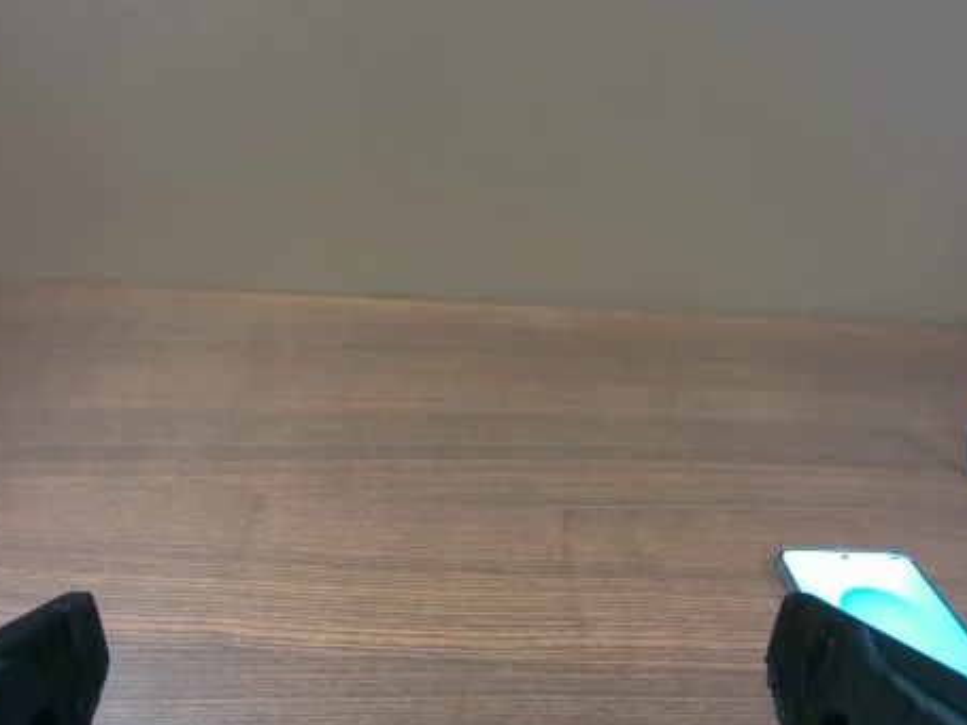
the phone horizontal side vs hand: right
